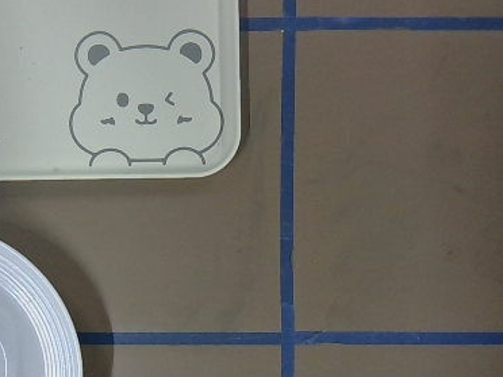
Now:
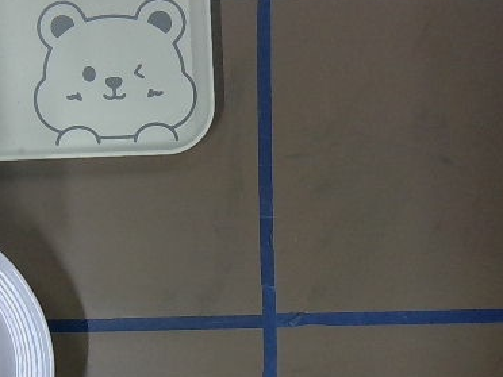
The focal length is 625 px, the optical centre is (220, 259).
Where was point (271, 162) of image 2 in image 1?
[292, 187]
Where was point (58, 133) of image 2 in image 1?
[92, 154]
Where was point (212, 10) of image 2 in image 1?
[241, 42]
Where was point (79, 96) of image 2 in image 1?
[112, 121]
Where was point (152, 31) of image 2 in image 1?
[183, 61]
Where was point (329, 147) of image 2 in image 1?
[348, 174]
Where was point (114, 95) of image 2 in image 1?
[145, 120]
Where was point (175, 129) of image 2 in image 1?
[202, 153]
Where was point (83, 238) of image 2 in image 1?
[111, 255]
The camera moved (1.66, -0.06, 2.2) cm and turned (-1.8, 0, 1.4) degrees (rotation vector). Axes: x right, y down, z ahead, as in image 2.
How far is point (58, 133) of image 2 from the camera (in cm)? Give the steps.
Match in image 1: (92, 154)
Lens distortion: small
With the camera's turn undone = (92, 154) rotated by (1.8, 0, -1.4) degrees = (88, 137)
Parallax in x = 88 - 58 = 30 px
Pixels from centre = 88 - 220 = -132 px
Depth = (focal length × move right - pixels from centre × move ahead) / parallax = (625 × 1.66 - (-132) × 2.2) / 30 = (1037.5 - (-290.4)) / 30 = 1327.9 / 30 = 44.3 cm
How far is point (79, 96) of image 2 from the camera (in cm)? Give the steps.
Match in image 1: (112, 121)
Lens distortion: small
With the camera's turn undone = (112, 121) rotated by (1.8, 0, -1.4) degrees = (108, 103)
Parallax in x = 108 - 79 = 29 px
Pixels from centre = 108 - 220 = -112 px
Depth = (focal length × move right - pixels from centre × move ahead) / parallax = (625 × 1.66 - (-112) × 2.2) / 29 = (1037.5 - (-246.4)) / 29 = 1283.9 / 29 = 44.3 cm
